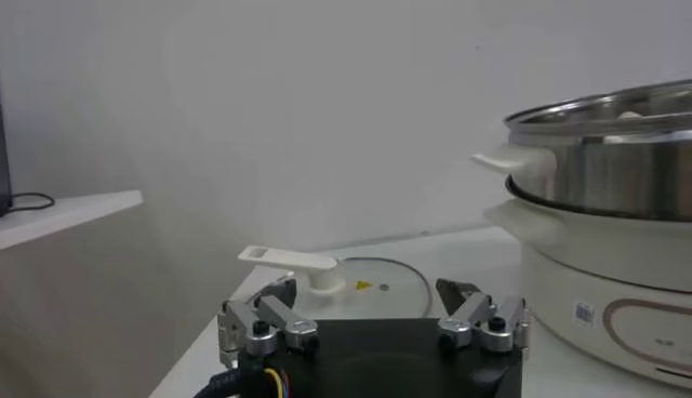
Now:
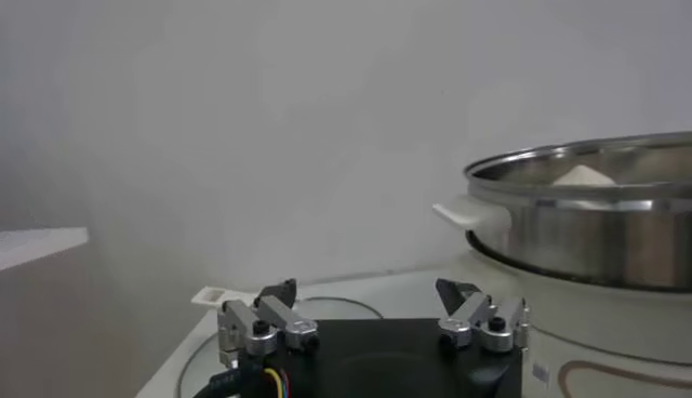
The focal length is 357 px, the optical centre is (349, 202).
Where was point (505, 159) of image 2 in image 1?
[547, 110]
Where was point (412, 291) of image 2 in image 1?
[449, 251]
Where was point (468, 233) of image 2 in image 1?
[509, 182]
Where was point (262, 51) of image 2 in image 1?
[294, 16]
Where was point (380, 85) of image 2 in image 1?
[413, 45]
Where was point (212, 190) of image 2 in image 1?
[251, 158]
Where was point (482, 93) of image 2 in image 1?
[521, 47]
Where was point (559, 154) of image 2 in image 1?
[606, 103]
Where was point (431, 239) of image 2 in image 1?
[468, 200]
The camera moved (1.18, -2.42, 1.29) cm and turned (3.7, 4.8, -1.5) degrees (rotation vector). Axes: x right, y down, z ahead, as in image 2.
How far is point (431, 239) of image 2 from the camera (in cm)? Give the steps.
In image 1: (468, 200)
Lens distortion: small
Corrected for the turn = (468, 200) rotated by (-3.7, -4.8, 1.5) degrees = (436, 226)
Shift in y = 226 − 239 = -13 px
Pixels from centre = 226 − 202 = 24 px
Depth = (focal length × move down − pixels from centre × move ahead) / shift = (357 × (-2.42) − 24 × 1.29) / (-13) = (-863.94 − 30.96) / (-13) = -894.9 / (-13) = 68.8 cm
